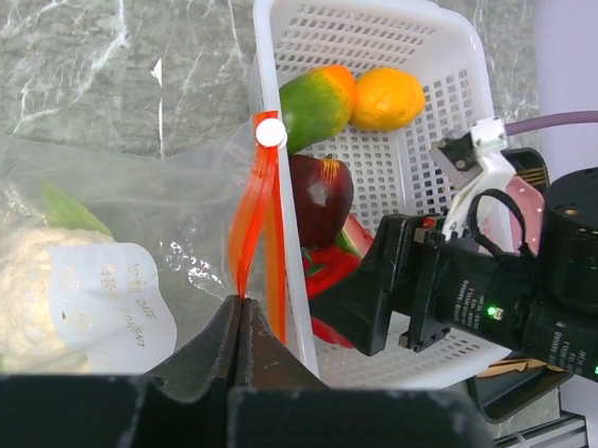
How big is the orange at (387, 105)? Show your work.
Real span ≈ 6.2 cm
Endpoints: (386, 131), (390, 68)
Apparent span = √((390 - 386)² + (131 - 68)²) = 63 px
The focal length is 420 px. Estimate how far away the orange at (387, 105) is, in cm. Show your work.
Distance from the camera = focal length · real span / apparent span = 420 · 6.2 / 63 = 41.3 cm
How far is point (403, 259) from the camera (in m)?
0.278
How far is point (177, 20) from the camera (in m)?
0.390
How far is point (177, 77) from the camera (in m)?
0.386
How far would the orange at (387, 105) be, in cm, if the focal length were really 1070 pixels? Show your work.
Distance from the camera = focal length · real span / apparent span = 1070 · 6.2 / 63 = 105.3 cm
